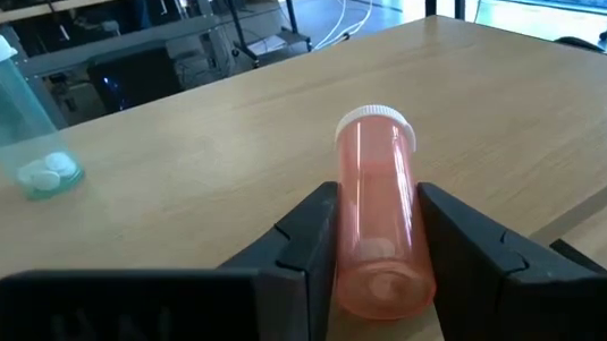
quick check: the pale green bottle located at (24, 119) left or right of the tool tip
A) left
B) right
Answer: A
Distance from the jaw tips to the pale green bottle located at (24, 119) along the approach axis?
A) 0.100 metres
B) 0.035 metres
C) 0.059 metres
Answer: B
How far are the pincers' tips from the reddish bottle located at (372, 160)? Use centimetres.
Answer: 1.3 centimetres
